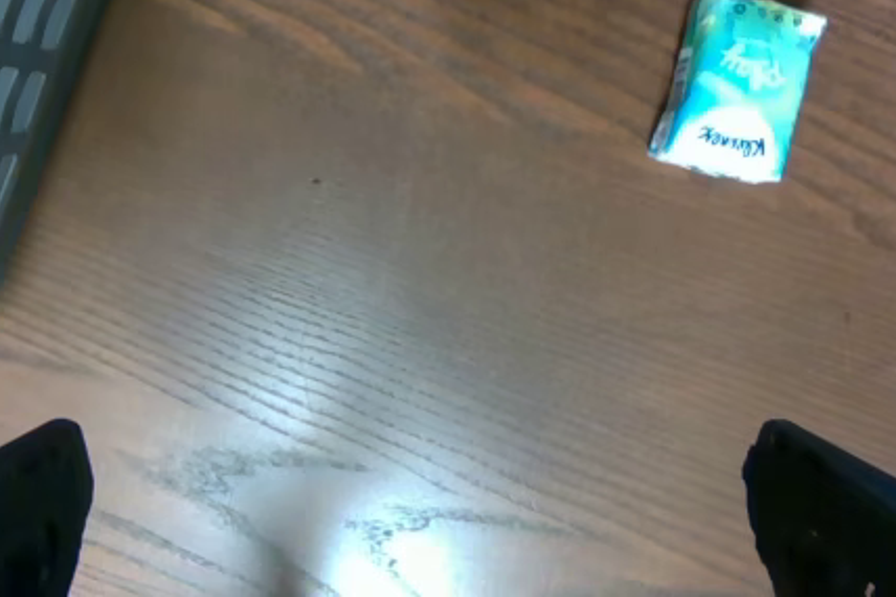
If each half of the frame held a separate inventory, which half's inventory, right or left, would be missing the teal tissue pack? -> left
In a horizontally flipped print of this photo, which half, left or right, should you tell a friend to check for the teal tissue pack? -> left
